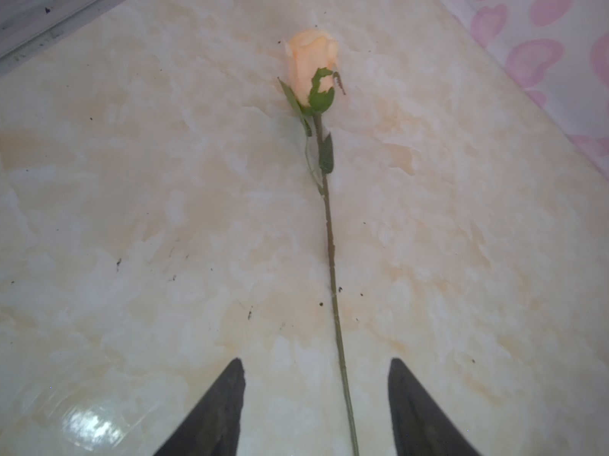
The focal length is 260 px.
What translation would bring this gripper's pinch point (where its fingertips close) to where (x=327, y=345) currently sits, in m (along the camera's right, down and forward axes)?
(0.016, 0.038, 0.111)

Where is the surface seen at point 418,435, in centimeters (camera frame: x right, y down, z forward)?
(3.0, 5.1, 6.6)

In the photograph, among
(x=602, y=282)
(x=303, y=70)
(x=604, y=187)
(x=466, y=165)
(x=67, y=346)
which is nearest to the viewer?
(x=67, y=346)

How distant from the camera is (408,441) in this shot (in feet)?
0.241

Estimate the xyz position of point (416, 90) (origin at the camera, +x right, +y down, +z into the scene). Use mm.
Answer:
(127, -147, 285)

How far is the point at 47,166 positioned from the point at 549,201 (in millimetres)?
500

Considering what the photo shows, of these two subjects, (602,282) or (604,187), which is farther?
(604,187)

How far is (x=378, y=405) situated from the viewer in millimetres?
206

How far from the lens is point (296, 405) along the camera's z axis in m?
0.191

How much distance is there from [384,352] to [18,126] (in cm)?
31.1

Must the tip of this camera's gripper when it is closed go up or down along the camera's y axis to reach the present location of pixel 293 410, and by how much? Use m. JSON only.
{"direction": "down", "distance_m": 0.075}

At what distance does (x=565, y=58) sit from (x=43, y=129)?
1.814ft

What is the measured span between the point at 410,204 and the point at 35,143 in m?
0.300

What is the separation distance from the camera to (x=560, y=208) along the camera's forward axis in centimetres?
31.2

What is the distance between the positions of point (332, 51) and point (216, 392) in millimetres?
226

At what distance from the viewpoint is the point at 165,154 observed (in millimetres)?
202

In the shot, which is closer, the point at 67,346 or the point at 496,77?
the point at 67,346

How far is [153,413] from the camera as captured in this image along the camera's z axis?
0.169 m

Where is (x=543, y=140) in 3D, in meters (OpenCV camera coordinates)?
(0.321, -0.110, 0.329)

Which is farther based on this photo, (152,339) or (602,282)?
(602,282)

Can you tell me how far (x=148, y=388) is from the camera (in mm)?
171

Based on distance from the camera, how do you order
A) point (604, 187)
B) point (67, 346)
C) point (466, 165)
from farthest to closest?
point (604, 187)
point (466, 165)
point (67, 346)

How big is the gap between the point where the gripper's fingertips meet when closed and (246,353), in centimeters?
11.1

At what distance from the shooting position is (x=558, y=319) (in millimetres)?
275

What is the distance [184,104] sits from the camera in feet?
0.700

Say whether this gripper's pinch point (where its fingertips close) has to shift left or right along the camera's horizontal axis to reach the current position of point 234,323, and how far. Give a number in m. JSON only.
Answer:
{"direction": "left", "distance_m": 0.054}
